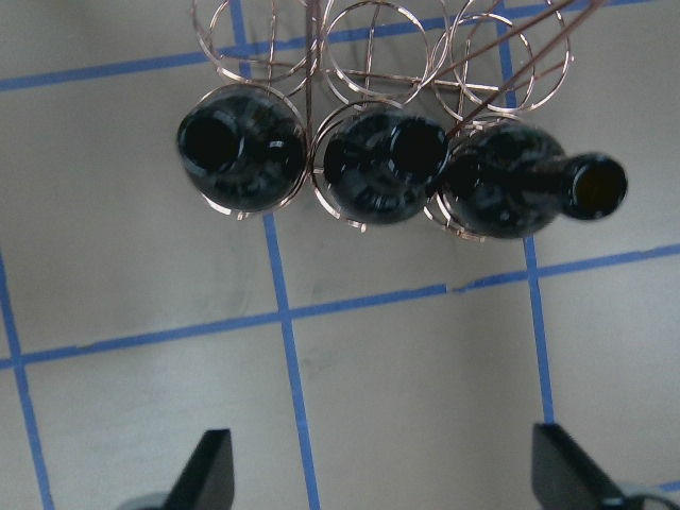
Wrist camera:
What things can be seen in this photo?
Three dark glass bottles, a wire rack, a pale surface with a grid of blue lines, and the dark tips of a gripper are in view.
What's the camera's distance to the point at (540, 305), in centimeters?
47.1
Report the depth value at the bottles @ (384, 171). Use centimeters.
22.7
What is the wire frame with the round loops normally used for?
It is normally used to hold bottles.
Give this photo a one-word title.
Bottles
